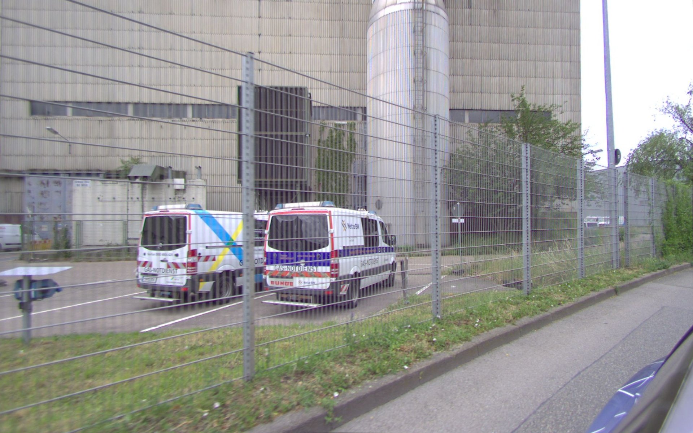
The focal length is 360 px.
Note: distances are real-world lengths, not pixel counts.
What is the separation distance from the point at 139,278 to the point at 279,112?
25.8 feet

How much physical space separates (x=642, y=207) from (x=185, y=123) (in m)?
12.3

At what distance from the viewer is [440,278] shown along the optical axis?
1354 centimetres

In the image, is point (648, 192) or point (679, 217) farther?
point (679, 217)

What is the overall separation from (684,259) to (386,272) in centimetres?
909

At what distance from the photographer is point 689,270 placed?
9873 mm

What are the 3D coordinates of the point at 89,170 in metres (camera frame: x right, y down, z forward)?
(-21.49, -3.46, 30.50)

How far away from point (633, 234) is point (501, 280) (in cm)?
433

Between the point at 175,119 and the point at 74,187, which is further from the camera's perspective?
the point at 74,187

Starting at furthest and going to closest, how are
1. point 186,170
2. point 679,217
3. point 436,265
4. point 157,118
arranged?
point 186,170
point 436,265
point 679,217
point 157,118

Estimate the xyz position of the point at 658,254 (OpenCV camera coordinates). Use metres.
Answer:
(9.54, 1.22, 10.79)

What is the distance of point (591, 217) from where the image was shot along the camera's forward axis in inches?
309

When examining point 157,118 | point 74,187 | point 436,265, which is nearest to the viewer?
point 157,118

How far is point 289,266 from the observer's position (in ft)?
26.8

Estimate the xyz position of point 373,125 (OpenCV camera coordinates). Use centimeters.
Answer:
(32, -86, 368)

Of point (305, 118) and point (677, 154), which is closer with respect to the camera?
point (305, 118)

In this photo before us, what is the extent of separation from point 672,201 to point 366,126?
1364 centimetres

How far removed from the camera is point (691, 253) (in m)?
12.0

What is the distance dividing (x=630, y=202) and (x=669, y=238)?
337 cm

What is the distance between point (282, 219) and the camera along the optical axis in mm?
2980

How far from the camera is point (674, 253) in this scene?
10.9 m

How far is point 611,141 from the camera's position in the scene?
9464 millimetres

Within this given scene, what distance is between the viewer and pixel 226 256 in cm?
933
